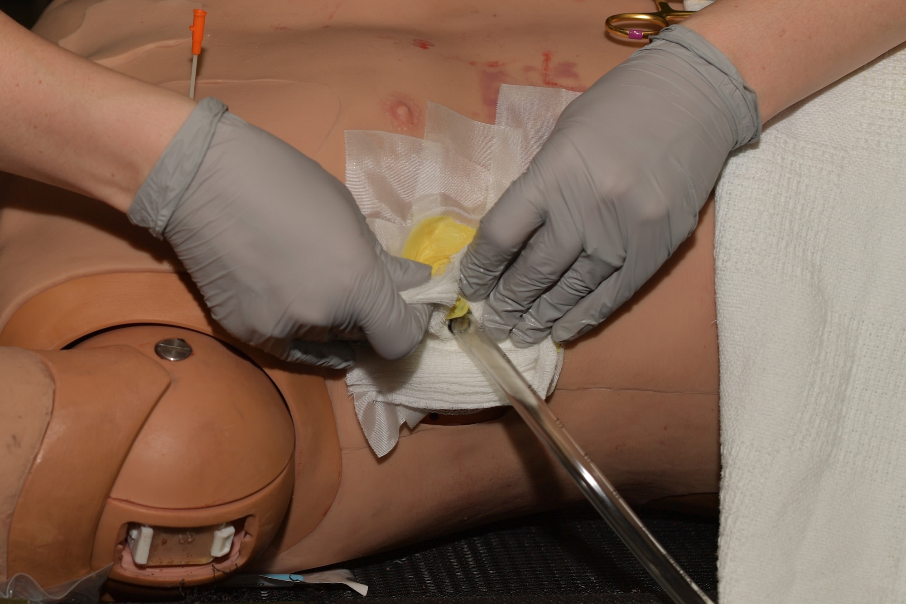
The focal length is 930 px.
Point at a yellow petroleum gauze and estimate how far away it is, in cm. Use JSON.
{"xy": [438, 248], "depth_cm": 53.4}
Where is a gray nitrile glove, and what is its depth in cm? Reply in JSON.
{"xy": [609, 191], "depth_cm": 49.3}
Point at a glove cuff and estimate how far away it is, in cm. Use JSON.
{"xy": [175, 168], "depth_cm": 46.7}
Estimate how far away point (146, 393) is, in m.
0.45
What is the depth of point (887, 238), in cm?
53.8
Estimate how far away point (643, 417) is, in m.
0.57
